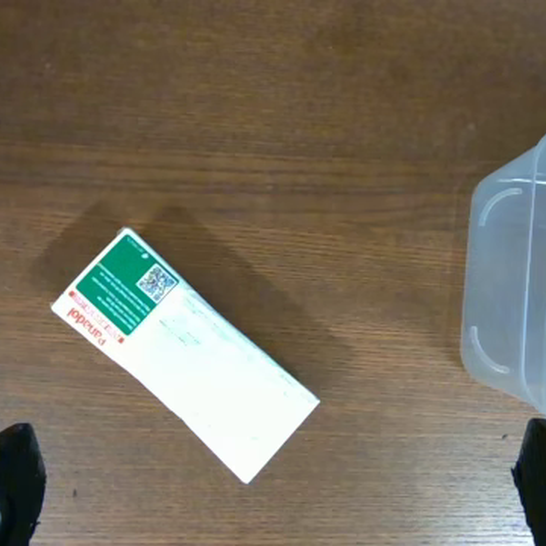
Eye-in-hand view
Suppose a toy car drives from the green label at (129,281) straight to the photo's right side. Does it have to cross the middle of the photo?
yes
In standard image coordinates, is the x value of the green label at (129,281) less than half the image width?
yes
